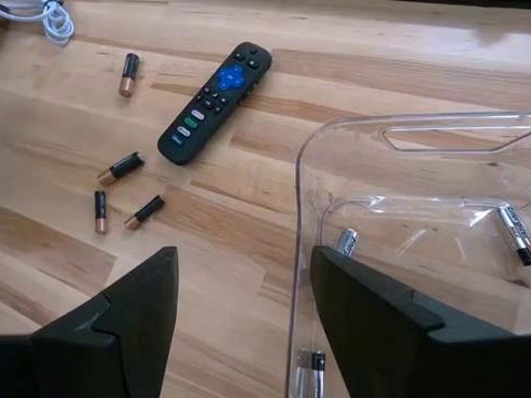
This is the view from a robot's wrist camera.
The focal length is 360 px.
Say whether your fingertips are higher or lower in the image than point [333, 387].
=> Higher.
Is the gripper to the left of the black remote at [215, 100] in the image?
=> No.
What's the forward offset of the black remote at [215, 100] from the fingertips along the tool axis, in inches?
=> 10.1 inches.
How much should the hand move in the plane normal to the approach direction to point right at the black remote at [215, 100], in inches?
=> Left by 0.4 inches, then up by 1.0 inches.
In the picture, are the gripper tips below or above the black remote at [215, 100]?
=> Below.
